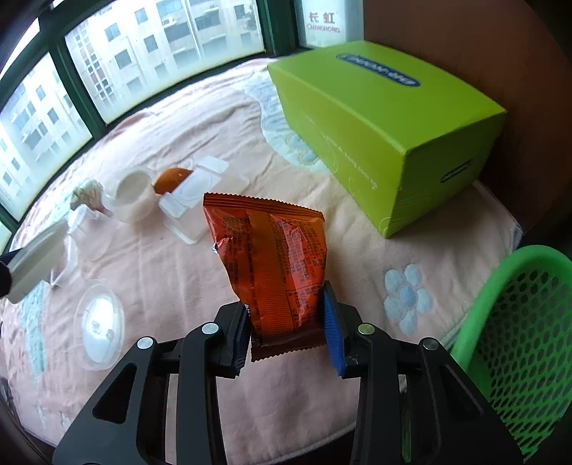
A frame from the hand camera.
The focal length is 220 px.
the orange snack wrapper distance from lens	11.8 centimetres
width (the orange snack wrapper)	5.3 centimetres
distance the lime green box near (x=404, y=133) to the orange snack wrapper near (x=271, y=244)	9.2 centimetres
